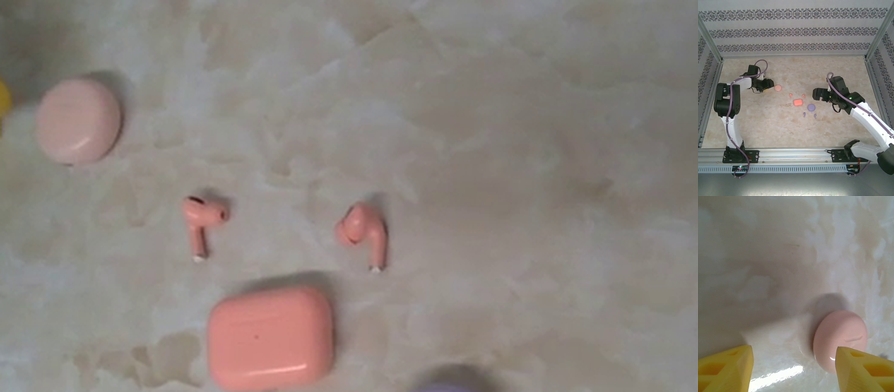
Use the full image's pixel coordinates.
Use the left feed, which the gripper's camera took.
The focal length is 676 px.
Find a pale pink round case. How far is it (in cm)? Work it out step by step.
Position in the image: (79, 122)
Edge pixels: (79, 76), (79, 165)
Span in pixels = 165 - 76 = 89 px
Physical span ≈ 4.9 cm
Depth = focal length × physical span / span in pixels = 676 × 4.9 / 89 = 37.2 cm
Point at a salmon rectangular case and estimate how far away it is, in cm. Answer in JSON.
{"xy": [272, 337], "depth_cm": 29.3}
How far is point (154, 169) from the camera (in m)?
0.359
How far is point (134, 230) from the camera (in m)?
0.353
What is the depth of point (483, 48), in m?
0.317
